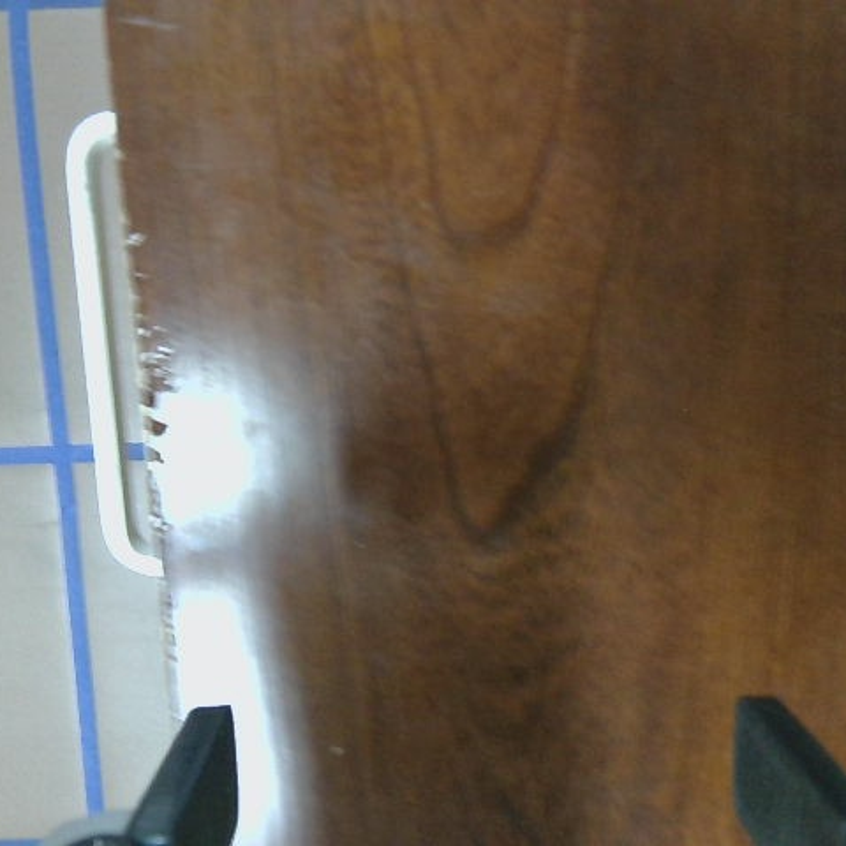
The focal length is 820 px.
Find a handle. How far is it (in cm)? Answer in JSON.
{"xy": [96, 136], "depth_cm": 29.1}
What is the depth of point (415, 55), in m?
0.234
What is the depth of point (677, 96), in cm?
23.7
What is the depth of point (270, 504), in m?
0.252
